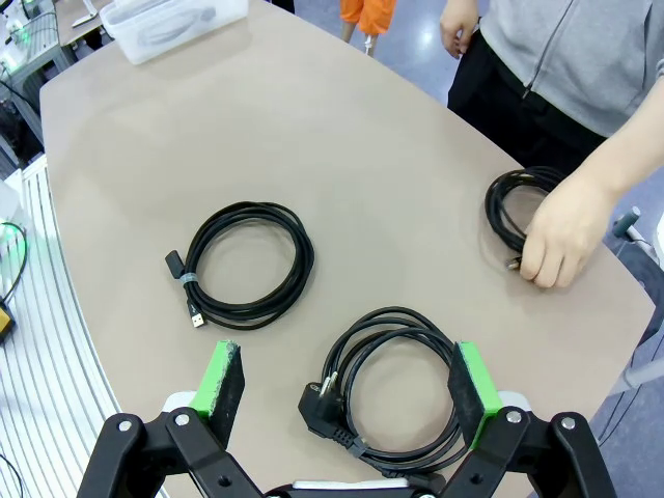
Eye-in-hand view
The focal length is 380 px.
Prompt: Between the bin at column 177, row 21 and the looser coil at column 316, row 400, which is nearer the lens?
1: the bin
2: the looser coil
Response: 2

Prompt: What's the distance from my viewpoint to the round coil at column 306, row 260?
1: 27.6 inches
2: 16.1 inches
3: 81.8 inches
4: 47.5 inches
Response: 2

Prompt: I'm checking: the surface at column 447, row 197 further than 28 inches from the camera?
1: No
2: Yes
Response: 1

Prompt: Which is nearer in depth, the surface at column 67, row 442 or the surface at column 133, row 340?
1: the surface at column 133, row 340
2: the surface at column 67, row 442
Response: 1

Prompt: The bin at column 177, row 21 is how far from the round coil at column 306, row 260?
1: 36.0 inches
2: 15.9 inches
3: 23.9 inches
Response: 3

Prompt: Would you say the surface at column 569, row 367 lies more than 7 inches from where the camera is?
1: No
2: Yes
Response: 2

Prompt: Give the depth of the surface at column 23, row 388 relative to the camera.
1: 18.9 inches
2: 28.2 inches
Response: 1

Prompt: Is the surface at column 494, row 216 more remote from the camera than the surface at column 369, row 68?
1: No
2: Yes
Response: 1

